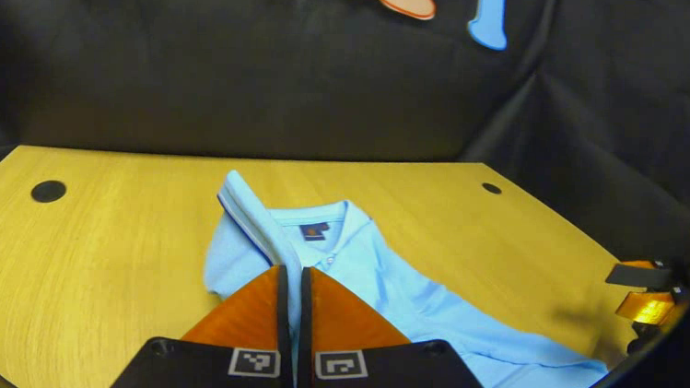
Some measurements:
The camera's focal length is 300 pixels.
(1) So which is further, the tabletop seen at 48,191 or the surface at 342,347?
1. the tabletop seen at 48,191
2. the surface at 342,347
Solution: 1.
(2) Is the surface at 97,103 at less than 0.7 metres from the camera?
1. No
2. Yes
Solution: 2.
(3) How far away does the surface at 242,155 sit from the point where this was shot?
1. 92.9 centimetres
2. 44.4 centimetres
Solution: 2.
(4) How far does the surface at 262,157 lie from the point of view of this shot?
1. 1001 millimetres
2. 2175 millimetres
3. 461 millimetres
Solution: 3.
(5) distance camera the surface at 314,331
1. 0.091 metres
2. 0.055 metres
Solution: 1.
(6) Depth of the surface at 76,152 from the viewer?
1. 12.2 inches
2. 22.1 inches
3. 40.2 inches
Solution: 1.
